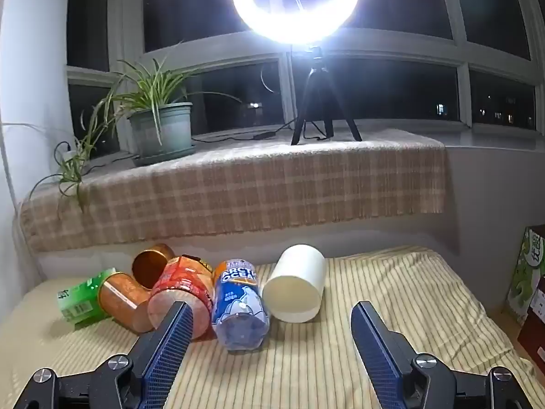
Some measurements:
Width-wise, the white cup at (294,287) comes in at 7 centimetres.
Measured along its longest side, the white cup at (294,287) is about 10 centimetres.
As for the white cup at (294,287) and the copper cup at (148,265), the farther away is the copper cup.
